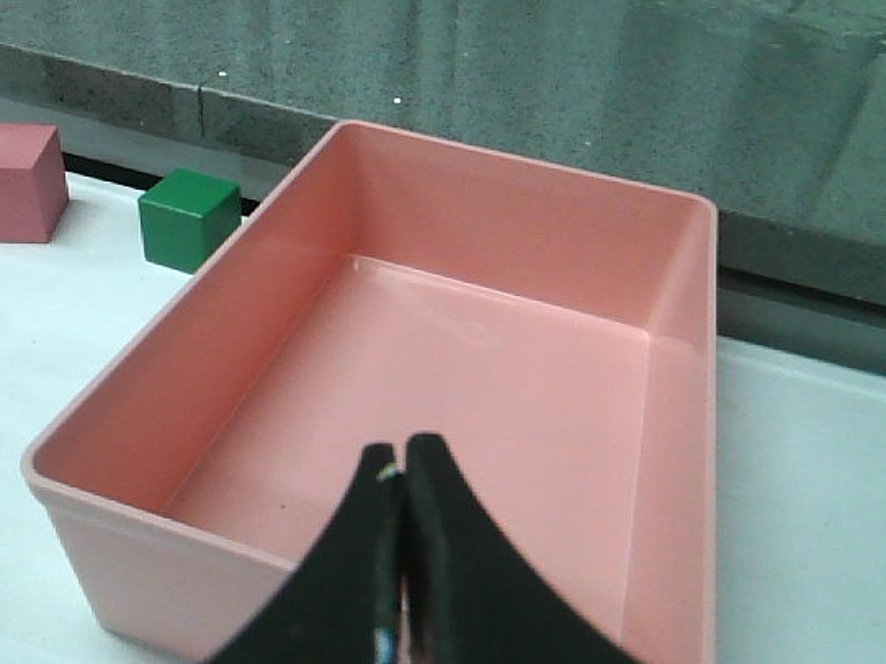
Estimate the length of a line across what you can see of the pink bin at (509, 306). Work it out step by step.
True size ≈ 25.1 cm
Edge pixels: (97, 379), (712, 418)
Size in pixels = √((712 − 97)² + (418 − 379)²) = 616 px
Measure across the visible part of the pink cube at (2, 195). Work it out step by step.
True size ≈ 8.1 cm
Edge pixels: (2, 123), (2, 241)
Size in pixels = 241 − 123 = 118 px
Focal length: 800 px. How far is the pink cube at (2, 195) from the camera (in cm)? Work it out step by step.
Depth = focal length × true size ÷ size in pixels = 800 × 8.1 ÷ 118 = 54.9 cm
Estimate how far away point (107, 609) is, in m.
0.324
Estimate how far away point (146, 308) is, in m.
0.511
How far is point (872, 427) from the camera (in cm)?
48.4
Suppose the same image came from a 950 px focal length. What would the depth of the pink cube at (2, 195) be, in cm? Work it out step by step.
Depth = focal length × true size ÷ size in pixels = 950 × 8.1 ÷ 118 = 65.2 cm
